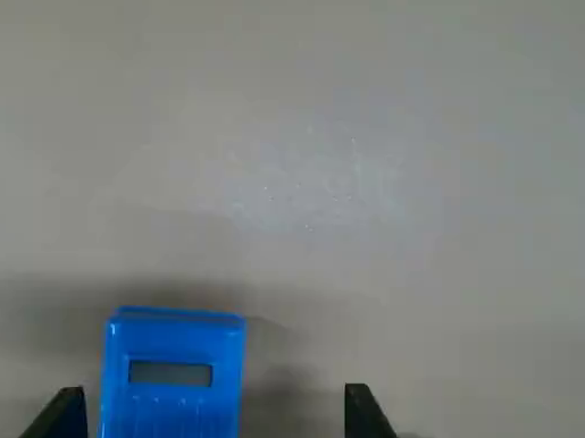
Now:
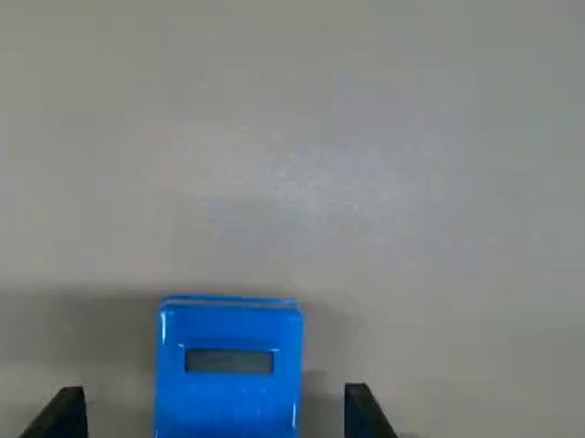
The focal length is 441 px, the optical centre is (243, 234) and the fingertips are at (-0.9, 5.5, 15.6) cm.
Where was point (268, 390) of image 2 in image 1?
[207, 401]
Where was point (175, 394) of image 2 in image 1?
[119, 402]
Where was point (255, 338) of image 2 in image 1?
[195, 352]
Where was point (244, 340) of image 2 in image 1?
[185, 354]
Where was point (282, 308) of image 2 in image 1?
[223, 323]
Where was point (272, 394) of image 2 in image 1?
[210, 404]
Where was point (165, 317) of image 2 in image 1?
[113, 328]
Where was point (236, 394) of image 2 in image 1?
[176, 403]
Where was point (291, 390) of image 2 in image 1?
[230, 400]
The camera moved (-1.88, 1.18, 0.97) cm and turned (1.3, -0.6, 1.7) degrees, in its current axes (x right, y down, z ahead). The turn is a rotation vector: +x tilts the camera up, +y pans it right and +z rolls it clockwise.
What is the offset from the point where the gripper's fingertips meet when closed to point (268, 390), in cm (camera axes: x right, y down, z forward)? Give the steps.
In image 1: (207, 401)
Lens distortion: small
Corrected for the turn = (207, 401) rotated by (-1.3, 0.6, -1.7) degrees = (217, 413)
Shift in x = 217 - 268 = -51 px
Pixels from centre = 217 - 243 = -26 px
Depth = (focal length * move right - pixels from centre * move ahead) / shift = (441 * (-1.88) - (-26) * 0.97) / (-51) = (-829.08 - (-25.22)) / (-51) = -803.86 / (-51) = 15.8 cm
Right of the camera = (x - centre x) * depth / focal length = (268 - 243) * 15.8 / 441 = 0.9 cm
Down from the camera = (y - centre y) * depth / focal length = (390 - 234) * 15.8 / 441 = 5.6 cm
Offset = (right, down, depth) - fingertips = (0.9, 5.6, 15.8) - (-0.9, 5.5, 15.6) = (1.8, 0.1, 0.2) cm
Between the fingers? yes
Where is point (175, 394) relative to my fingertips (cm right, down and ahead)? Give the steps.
In image 1: (119, 402)
Lens distortion: small
Corrected for the turn = (119, 402) rotated by (-1.3, 0.6, -1.7) degrees = (128, 417)
Shift in x = 128 - 175 = -47 px
Pixels from centre = 128 - 243 = -115 px
Depth = (focal length * move right - pixels from centre * move ahead) / shift = (441 * (-1.88) - (-115) * 0.97) / (-47) = (-829.08 - (-111.55)) / (-47) = -717.53 / (-47) = 15.3 cm
Right of the camera = (x - centre x) * depth / focal length = (175 - 243) * 15.3 / 441 = -2.4 cm
Down from the camera = (y - centre y) * depth / focal length = (394 - 234) * 15.3 / 441 = 5.6 cm
Offset = (right, down, depth) - fingertips = (-2.4, 5.6, 15.3) - (-0.9, 5.5, 15.6) = (-1.5, 0.1, -0.3) cm
Between the fingers? yes
